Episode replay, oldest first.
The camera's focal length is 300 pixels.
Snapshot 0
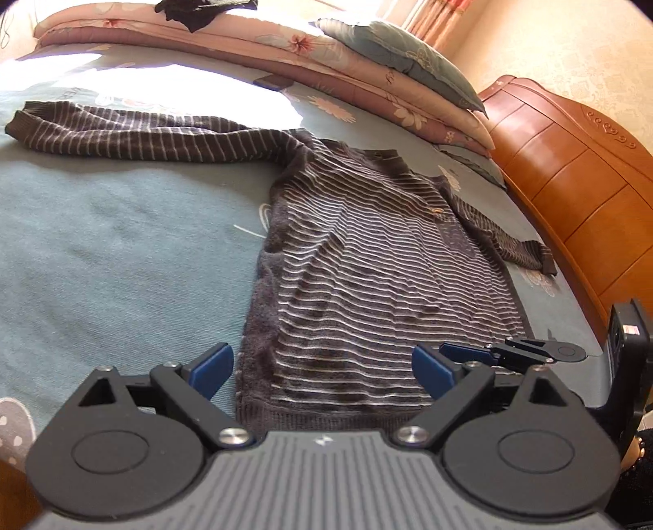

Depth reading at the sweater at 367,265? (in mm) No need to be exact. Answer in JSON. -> {"estimate_mm": 367}
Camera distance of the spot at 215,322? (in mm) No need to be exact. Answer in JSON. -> {"estimate_mm": 239}
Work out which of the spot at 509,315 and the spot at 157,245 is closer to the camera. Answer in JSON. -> {"estimate": "spot at 157,245"}
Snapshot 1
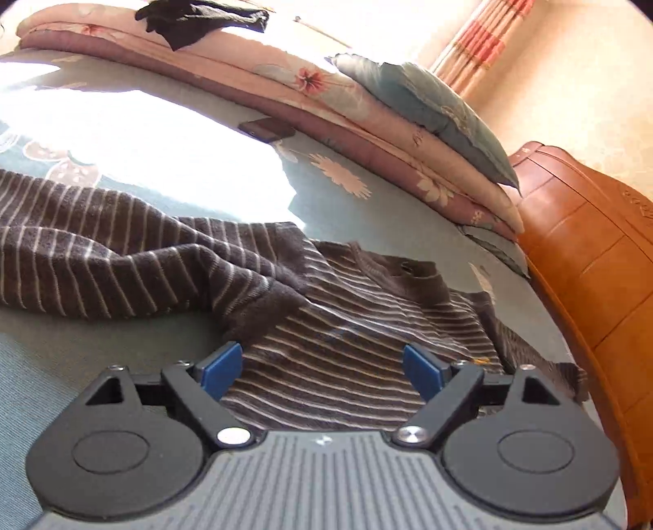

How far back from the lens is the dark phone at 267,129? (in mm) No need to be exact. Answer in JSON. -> {"estimate_mm": 461}
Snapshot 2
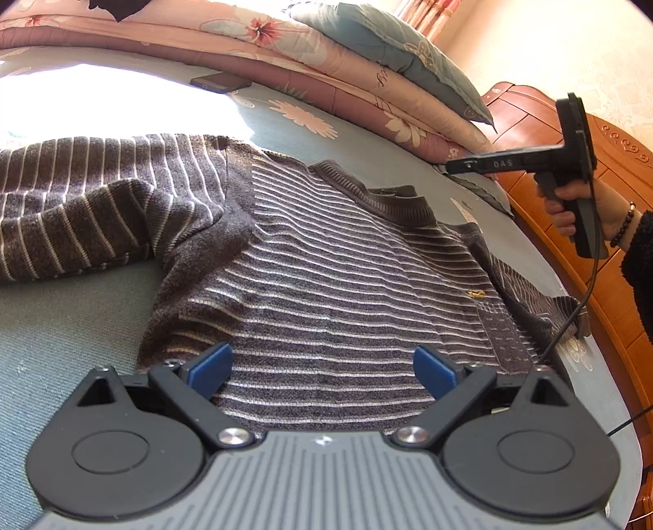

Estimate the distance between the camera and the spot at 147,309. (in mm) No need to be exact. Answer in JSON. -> {"estimate_mm": 139}
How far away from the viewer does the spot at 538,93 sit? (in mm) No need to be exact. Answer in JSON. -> {"estimate_mm": 1030}
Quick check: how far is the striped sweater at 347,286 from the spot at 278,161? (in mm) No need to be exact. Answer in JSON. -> {"estimate_mm": 172}
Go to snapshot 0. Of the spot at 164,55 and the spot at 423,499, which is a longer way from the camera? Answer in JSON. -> {"estimate": "spot at 164,55"}
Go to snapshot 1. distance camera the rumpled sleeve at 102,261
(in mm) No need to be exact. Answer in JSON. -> {"estimate_mm": 136}
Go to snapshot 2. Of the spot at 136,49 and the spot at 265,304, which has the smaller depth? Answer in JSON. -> {"estimate": "spot at 265,304"}
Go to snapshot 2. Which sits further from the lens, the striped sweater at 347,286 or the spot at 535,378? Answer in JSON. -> {"estimate": "striped sweater at 347,286"}
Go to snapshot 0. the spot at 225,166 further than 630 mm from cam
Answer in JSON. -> {"estimate": false}
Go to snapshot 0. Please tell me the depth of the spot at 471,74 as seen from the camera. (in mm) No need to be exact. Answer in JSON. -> {"estimate_mm": 1744}
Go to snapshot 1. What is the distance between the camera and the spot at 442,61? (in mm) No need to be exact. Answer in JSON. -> {"estimate_mm": 1687}
